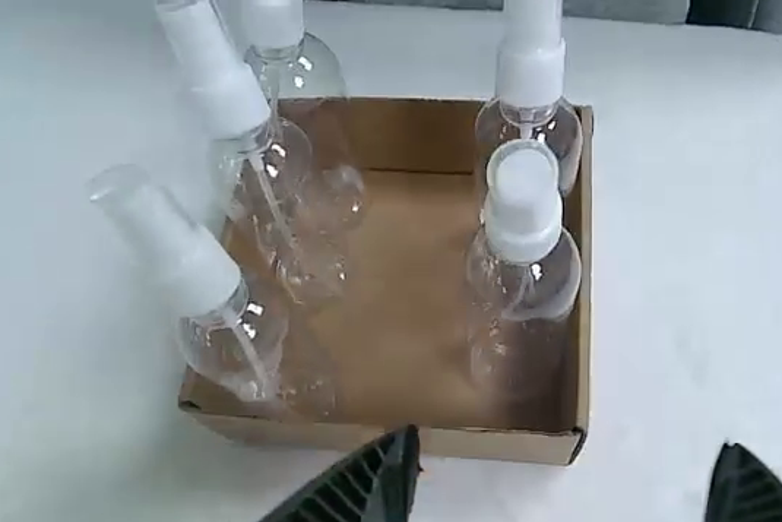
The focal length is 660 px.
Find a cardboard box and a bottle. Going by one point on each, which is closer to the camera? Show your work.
Cardboard box: at (391, 335), depth ≈ 31.3 cm
Bottle: at (236, 335), depth ≈ 20.5 cm
Compare the depths: 20.5 < 31.3
Closer to the camera: bottle
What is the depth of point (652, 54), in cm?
37.8
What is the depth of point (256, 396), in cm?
23.8
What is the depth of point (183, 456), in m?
0.291
